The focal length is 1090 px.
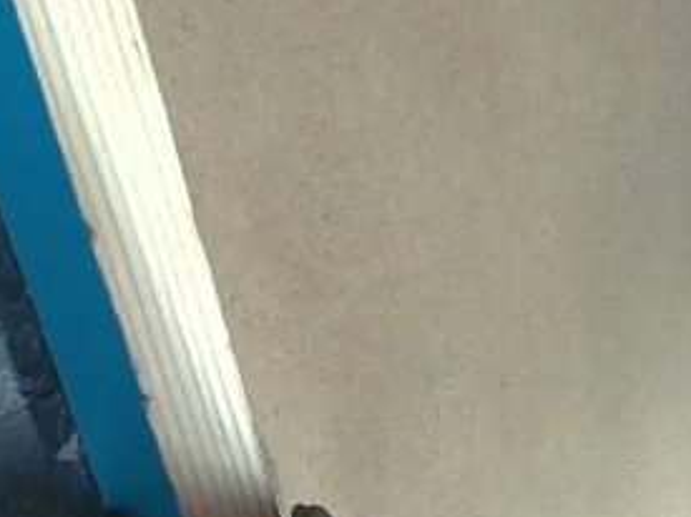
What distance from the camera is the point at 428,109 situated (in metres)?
0.17

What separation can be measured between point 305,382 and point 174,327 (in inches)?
1.26

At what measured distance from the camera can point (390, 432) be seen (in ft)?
0.56

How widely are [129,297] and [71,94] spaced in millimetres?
24

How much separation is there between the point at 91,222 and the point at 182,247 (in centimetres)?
1.2

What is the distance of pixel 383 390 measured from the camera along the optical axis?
171 mm

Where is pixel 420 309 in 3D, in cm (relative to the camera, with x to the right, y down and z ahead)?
(1.1, 0.9, 17.6)

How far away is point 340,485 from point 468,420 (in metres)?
0.03

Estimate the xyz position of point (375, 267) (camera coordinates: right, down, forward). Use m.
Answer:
(0.004, 0.002, 0.168)

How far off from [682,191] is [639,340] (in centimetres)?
3.1

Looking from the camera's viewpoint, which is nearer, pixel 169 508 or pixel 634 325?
pixel 169 508

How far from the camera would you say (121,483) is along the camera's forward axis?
13.9 centimetres

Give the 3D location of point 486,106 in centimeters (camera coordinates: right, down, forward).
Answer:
(2.2, -2.4, 18.5)

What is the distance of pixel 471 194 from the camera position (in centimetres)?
18.3

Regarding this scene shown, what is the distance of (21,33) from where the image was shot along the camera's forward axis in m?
0.12

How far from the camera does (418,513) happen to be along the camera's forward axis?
17.8 cm

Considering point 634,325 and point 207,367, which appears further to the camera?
point 634,325

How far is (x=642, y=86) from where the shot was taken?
0.21 metres

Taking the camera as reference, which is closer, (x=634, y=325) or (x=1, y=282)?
(x=1, y=282)

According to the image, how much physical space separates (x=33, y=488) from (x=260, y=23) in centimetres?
6.9

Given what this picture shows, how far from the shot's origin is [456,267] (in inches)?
7.14
